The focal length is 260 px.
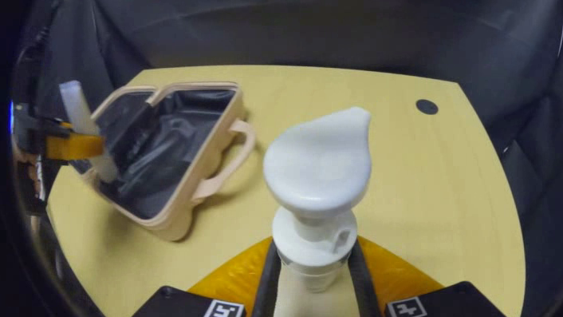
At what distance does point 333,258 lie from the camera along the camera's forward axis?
112mm

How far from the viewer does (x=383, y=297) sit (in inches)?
3.23

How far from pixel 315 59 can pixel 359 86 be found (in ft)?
0.603

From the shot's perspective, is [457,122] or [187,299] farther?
[457,122]

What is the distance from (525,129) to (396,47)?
0.651 m

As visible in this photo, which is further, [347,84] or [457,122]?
[347,84]

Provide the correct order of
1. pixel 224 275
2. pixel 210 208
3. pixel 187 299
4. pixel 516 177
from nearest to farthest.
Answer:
pixel 187 299
pixel 224 275
pixel 210 208
pixel 516 177

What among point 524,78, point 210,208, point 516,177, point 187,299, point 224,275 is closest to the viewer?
point 187,299

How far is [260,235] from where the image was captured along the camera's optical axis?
35.9cm

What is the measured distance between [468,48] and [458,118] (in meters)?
0.266

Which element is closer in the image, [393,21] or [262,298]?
[262,298]

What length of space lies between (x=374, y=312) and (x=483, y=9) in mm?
761

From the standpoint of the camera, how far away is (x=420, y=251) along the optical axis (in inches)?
12.04

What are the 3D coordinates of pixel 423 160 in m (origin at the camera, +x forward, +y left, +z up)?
(0.416, -0.251, -0.007)

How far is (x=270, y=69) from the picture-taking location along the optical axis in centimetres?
71.4

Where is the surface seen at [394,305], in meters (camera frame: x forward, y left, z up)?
(0.071, -0.037, -0.059)

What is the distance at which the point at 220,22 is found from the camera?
0.667 metres

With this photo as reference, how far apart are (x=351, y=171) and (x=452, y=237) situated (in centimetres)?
34.5

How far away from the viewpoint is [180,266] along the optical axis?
33.7 cm

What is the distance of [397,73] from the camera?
0.662 m

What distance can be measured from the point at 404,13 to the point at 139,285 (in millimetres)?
845

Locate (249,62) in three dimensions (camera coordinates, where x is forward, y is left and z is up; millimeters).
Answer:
(768, 106, 338)

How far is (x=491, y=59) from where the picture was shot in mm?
515
